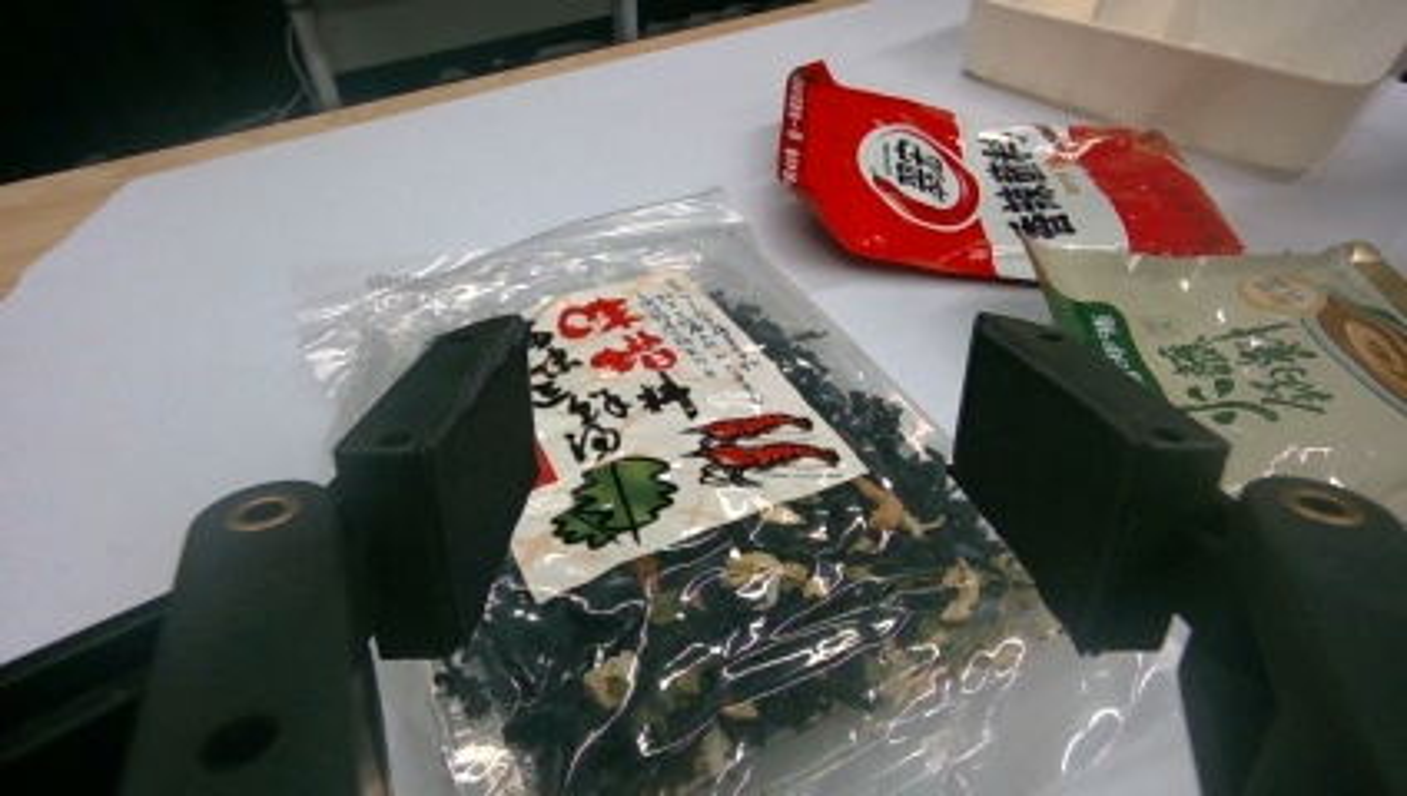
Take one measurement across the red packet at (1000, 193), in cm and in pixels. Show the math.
Real span ≈ 20.6 cm
Edges: (783, 147), (1240, 244)
Span in the image = √((1240 − 783)² + (244 − 147)²) = 467 px
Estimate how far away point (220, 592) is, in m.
0.062
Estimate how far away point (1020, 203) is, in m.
0.346
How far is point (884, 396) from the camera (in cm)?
23.9
